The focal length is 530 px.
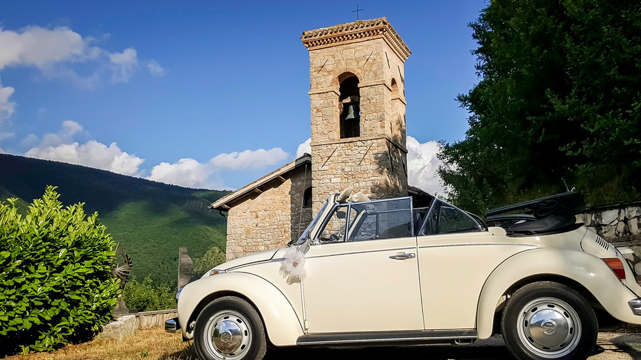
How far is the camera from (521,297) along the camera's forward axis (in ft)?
15.4

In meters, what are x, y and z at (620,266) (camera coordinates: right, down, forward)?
(2.67, 0.77, 4.71)

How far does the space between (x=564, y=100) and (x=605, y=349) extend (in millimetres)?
6352

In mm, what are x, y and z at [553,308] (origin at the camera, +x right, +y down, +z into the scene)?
(2041, 1128, 4620)

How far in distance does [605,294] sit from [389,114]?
621 inches

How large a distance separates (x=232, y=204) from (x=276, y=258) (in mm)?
17814

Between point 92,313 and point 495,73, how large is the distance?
12.3m

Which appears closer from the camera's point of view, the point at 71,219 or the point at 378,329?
the point at 378,329

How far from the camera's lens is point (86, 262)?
25.2 feet

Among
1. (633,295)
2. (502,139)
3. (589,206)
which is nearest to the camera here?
(633,295)

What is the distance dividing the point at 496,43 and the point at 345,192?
351 inches

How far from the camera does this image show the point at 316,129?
2011 centimetres

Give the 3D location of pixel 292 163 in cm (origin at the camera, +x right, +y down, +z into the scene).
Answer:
(-117, -68, 2167)

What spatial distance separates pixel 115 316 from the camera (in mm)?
9691

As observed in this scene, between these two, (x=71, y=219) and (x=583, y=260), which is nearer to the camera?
(x=583, y=260)

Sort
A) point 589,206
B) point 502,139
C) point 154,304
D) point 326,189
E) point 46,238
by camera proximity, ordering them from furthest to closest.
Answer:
point 154,304 → point 326,189 → point 502,139 → point 589,206 → point 46,238

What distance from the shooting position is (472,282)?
489 cm

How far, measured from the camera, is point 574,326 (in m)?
4.55

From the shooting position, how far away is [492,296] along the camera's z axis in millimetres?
4774

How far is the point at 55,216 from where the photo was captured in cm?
780

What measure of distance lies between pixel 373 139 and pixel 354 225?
1421cm

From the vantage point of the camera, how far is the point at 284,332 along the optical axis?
5076 mm

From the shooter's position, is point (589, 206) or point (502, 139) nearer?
point (589, 206)
